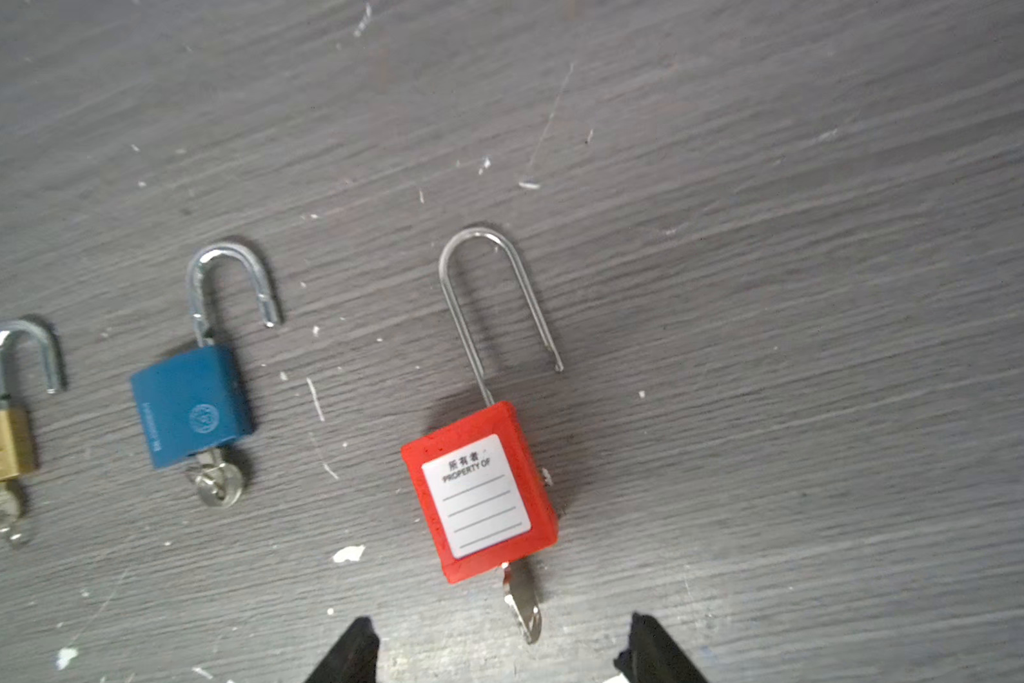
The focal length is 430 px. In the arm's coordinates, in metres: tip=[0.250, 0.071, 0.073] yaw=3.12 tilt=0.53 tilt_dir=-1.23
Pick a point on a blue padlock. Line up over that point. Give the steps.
Blue padlock: pixel (187, 393)
Spot straight below the gripper: (529, 566)
Error right in the picture ≈ -0.127 m
Error up in the picture ≈ 0.052 m
Picture right, in the arm's axes = (cos(yaw), sin(yaw)) = (cos(3.12), sin(3.12)) = (-1.000, 0.022)
Picture up, in the arm's axes = (-sin(yaw), cos(yaw)) = (-0.022, -1.000)
Move = error right × picture right + error up × picture up = -0.127 × (-1.000, 0.022) + 0.052 × (-0.022, -1.000) = (0.126, -0.055) m
Goal = tip + move = (0.250, 0.071) + (0.126, -0.055) = (0.376, 0.016) m
Distance to move = √(0.126² + (-0.055)²) = 0.137 m
Lined up before moving (within 0.02 m)? 0.137 ≥ 0.02, so no
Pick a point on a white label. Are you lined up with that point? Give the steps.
White label: pixel (475, 493)
Spot straight below the gripper: (529, 566)
Error right in the picture ≈ -0.017 m
Error up in the picture ≈ 0.022 m
Picture right, in the arm's axes = (cos(yaw), sin(yaw)) = (cos(3.12), sin(3.12)) = (-1.000, 0.022)
Picture up, in the arm's axes = (-sin(yaw), cos(yaw)) = (-0.022, -1.000)
Move = error right × picture right + error up × picture up = -0.017 × (-1.000, 0.022) + 0.022 × (-0.022, -1.000) = (0.017, -0.022) m
Goal = tip + move = (0.250, 0.071) + (0.017, -0.022) = (0.267, 0.049) m
Distance to move = √(0.017² + (-0.022)²) = 0.028 m
Lined up (within 0.02 m)? 0.028 ≥ 0.02, so no
